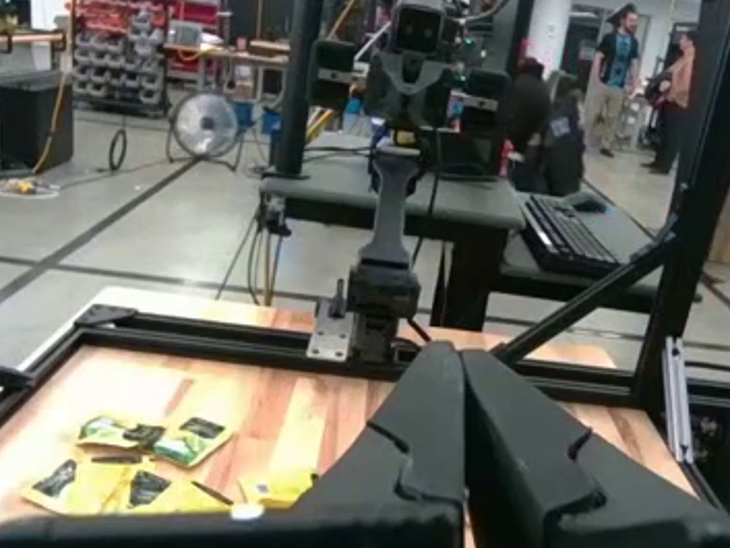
camera range to the spot at pixel (131,220): 3.3 m
the spot at pixel (123,499) camera depth: 0.6 m
point-to-point distance the spot at pixel (195,269)–the spot at pixel (348,336): 2.1 m
the spot at pixel (71,164) depth estimate: 4.0 m
depth at the spot at pixel (195,269): 2.8 m
Euclidean the spot at pixel (123,499)–the spot at pixel (89,133): 4.6 m
the spot at pixel (89,133) range from camera: 4.8 m
estimated depth of the spot at pixel (348,336): 0.9 m
